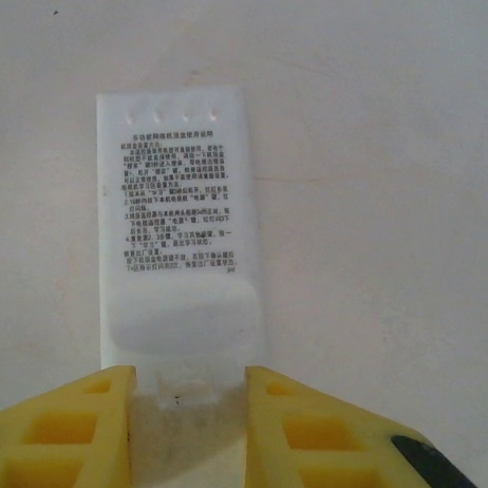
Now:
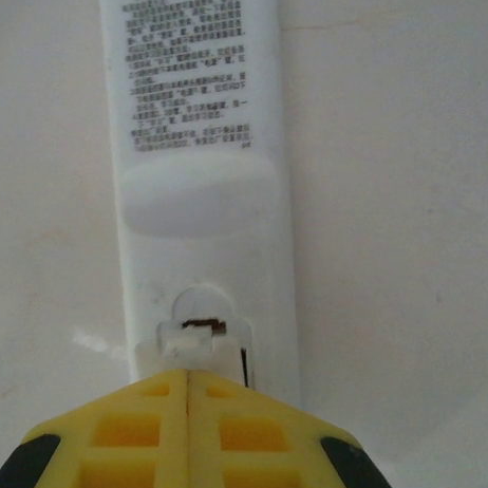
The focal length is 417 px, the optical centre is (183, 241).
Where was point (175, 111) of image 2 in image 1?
[167, 236]
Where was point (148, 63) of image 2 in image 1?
[142, 193]
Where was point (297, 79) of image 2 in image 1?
[266, 217]
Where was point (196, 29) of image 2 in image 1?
[187, 169]
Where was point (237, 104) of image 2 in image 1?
[222, 233]
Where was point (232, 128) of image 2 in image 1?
[219, 254]
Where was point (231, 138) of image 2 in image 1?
[218, 263]
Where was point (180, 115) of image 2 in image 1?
[171, 240]
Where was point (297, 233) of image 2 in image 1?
[270, 354]
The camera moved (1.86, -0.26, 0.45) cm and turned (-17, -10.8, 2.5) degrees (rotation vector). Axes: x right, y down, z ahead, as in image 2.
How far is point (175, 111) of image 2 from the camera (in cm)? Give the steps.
Match in image 1: (167, 236)
Lens distortion: small
Corrected for the turn = (167, 236) rotated by (17, 10.8, -2.5) degrees = (245, 106)
Shift in x = 245 - 175 = 70 px
Pixels from centre = 245 - 183 = 62 px
Depth = (focal length * move right - pixels from centre * move ahead) / shift = (417 * 1.86 - 62 * 0.45) / 70 = (775.62 - 27.9) / 70 = 747.72 / 70 = 10.7 cm
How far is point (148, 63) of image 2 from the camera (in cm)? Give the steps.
Match in image 1: (142, 193)
Lens distortion: small
Corrected for the turn = (142, 193) rotated by (17, 10.8, -2.5) degrees = (216, 59)
Shift in x = 216 - 148 = 68 px
Pixels from centre = 216 - 183 = 33 px
Depth = (focal length * move right - pixels from centre * move ahead) / shift = (417 * 1.86 - 33 * 0.45) / 68 = (775.62 - 14.85) / 68 = 760.77 / 68 = 11.2 cm
